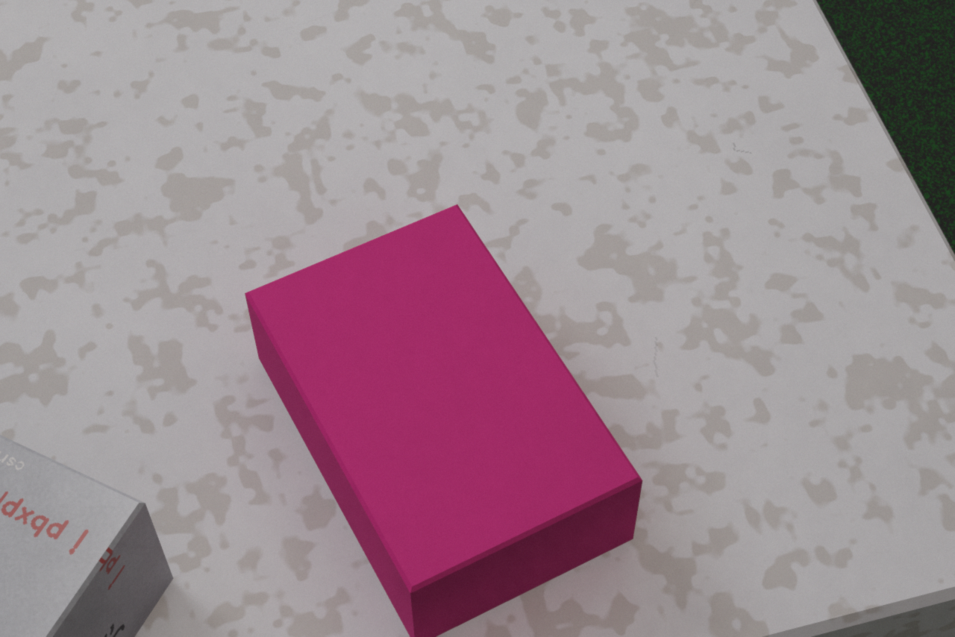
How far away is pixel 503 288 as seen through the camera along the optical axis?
35.6 cm

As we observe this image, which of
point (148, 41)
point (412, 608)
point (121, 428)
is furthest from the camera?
point (148, 41)

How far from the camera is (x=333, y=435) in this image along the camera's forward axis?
334 millimetres

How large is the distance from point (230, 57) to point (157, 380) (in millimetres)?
103

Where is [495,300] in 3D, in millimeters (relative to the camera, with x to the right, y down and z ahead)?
(4, -4, 354)

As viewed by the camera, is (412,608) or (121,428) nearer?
(412,608)

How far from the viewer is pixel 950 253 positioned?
395mm

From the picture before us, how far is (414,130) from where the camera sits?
41.9cm

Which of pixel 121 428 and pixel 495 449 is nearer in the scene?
pixel 495 449

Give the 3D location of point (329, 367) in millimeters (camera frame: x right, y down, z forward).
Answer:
(-32, 10, 344)

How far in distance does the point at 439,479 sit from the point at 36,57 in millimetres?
185

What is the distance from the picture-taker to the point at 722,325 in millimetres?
384

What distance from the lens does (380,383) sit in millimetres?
342

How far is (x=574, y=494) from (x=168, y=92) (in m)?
0.172

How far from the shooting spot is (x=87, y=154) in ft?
1.361

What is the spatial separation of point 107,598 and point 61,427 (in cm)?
6.3

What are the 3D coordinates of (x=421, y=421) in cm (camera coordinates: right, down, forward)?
(-1.2, 2.1, 33.6)

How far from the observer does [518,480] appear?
1.077 feet

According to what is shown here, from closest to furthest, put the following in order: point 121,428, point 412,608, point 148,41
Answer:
point 412,608 < point 121,428 < point 148,41

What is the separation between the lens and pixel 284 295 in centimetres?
35.5

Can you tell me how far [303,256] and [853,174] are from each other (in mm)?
141

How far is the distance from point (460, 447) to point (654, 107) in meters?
0.132
